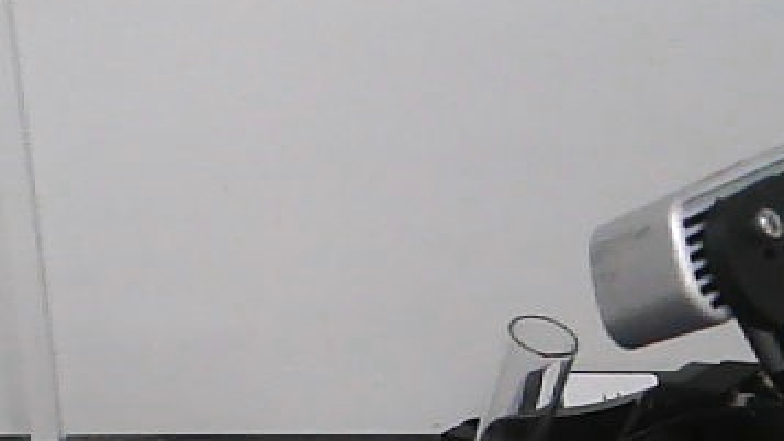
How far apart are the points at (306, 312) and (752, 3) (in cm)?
43.9
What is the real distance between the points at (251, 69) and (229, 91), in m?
0.03
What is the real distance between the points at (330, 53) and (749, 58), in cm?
33.8
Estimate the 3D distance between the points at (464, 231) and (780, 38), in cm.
29.1
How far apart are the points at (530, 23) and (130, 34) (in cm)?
31.5
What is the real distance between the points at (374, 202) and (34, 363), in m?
0.33
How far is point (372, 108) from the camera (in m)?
0.88
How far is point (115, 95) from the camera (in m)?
0.87
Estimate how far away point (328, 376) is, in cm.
98.6
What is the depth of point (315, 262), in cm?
93.8
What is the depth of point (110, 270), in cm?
94.0
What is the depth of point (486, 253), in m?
0.93
